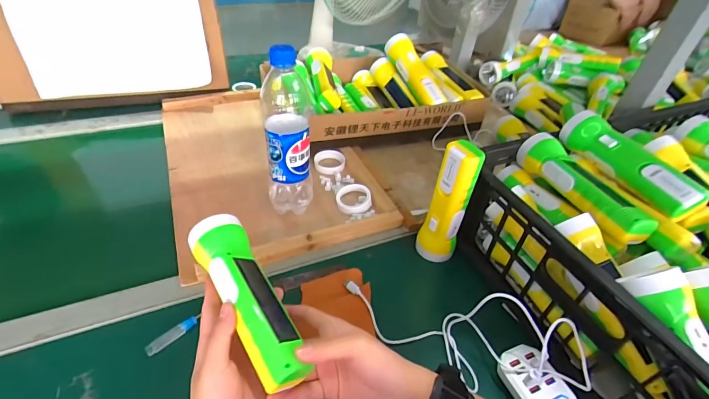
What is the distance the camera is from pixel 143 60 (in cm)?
70.6

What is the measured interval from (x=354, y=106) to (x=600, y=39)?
3.644ft

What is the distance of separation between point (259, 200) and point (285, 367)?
326mm

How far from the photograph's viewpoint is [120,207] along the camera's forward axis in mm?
883

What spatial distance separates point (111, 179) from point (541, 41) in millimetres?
1093

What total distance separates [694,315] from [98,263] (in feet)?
3.649

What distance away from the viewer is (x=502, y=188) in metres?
0.415

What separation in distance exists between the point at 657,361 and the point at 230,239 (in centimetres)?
39.4

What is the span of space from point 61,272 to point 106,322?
66.8 cm

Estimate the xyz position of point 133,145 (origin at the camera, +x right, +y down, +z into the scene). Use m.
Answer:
(-0.497, -0.121, 0.821)

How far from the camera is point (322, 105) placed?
643 millimetres

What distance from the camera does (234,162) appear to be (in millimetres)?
632

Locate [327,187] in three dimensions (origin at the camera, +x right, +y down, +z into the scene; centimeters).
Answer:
(-4.5, -2.0, 59.8)

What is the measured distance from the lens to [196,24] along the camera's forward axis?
27.34 inches

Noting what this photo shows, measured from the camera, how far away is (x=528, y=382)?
0.356m

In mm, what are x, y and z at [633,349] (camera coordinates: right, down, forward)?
(256, 138, 335)

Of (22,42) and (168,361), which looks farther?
(22,42)

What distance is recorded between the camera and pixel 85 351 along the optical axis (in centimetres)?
37.6

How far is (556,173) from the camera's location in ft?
1.436

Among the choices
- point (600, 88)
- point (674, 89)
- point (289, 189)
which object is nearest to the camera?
point (289, 189)

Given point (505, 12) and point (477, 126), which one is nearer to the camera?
point (477, 126)

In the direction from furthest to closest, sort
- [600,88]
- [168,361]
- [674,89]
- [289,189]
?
1. [674,89]
2. [600,88]
3. [289,189]
4. [168,361]

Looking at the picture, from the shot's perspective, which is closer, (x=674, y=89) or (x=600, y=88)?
(x=600, y=88)
